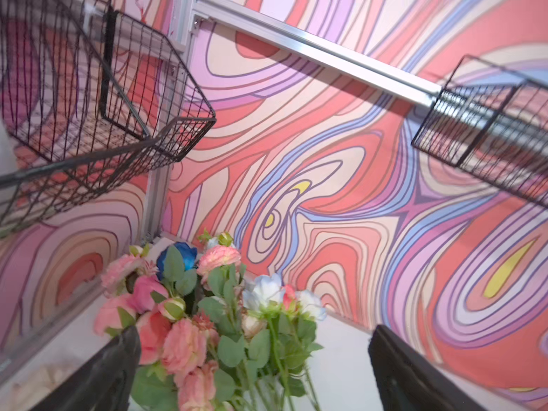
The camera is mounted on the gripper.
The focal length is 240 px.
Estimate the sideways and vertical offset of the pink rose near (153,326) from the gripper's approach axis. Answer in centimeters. Left by 12.5 cm / down by 16.7 cm
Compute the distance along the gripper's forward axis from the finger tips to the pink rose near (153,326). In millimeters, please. Around 135 mm
